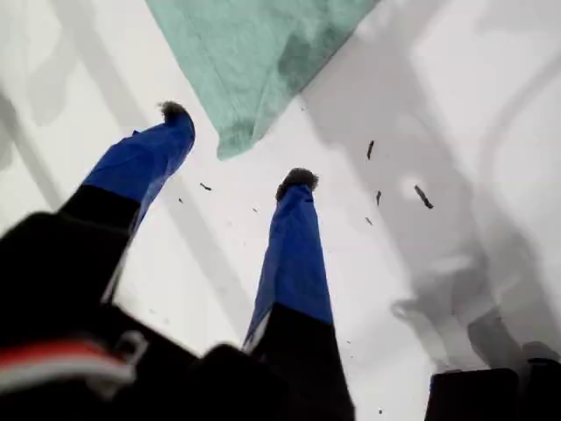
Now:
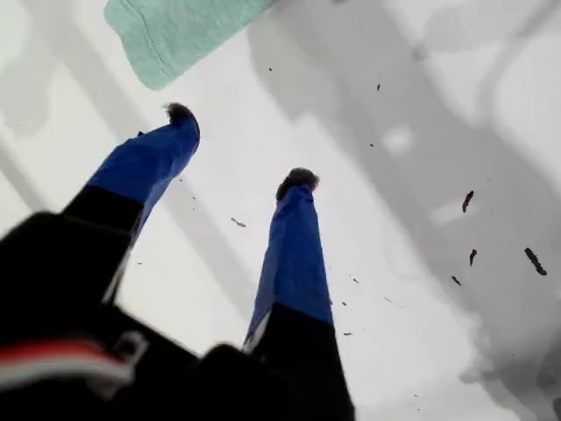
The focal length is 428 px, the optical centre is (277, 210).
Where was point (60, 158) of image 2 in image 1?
[71, 141]
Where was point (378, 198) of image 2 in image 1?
[316, 150]
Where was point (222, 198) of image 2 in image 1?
[199, 164]
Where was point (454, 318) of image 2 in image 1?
[380, 253]
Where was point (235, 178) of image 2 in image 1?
[209, 144]
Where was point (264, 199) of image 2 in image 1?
[232, 161]
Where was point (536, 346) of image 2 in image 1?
[444, 271]
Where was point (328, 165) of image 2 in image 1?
[279, 125]
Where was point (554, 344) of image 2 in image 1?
[456, 266]
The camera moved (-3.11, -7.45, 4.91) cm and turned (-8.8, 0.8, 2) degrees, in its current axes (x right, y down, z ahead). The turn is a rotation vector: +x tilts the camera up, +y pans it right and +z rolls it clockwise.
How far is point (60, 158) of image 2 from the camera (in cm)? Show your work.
In image 1: (71, 141)
Lens distortion: small
Corrected for the turn = (71, 141) rotated by (8.8, -0.8, -2) degrees = (52, 78)
Disparity in y = 78 - 158 = -80 px
Pixels from centre = 78 - 210 = -132 px
Depth = (focal length * move down - pixels from centre * move ahead) / disparity = (428 * (-7.45) - (-132) * 4.91) / (-80) = (-3188.6 - (-648.12)) / (-80) = -2540.48 / (-80) = 31.8 cm
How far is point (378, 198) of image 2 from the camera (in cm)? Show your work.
In image 1: (316, 150)
Lens distortion: small
Corrected for the turn = (316, 150) rotated by (8.8, -0.8, -2) degrees = (308, 80)
Disparity in y = 80 - 198 = -118 px
Pixels from centre = 80 - 210 = -130 px
Depth = (focal length * move down - pixels from centre * move ahead) / disparity = (428 * (-7.45) - (-130) * 4.91) / (-118) = (-3188.6 - (-638.3)) / (-118) = -2550.3 / (-118) = 21.6 cm
